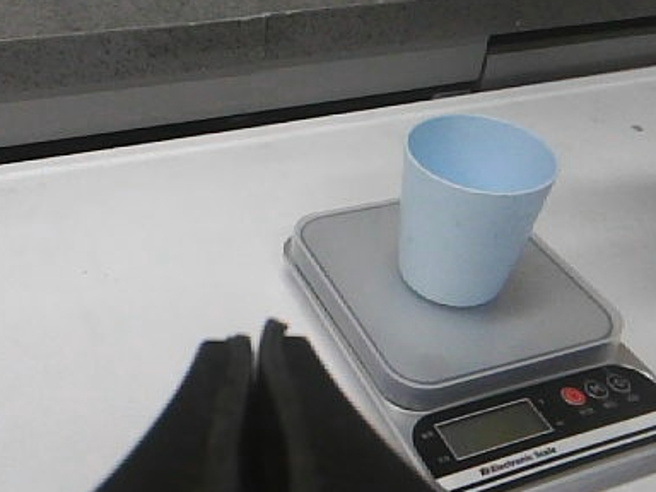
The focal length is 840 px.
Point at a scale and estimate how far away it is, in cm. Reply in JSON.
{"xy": [354, 265], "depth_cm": 47.2}
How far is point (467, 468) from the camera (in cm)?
38.2
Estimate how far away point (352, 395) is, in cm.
43.3
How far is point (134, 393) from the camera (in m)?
0.434
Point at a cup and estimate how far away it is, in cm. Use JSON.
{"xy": [474, 209], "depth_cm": 39.7}
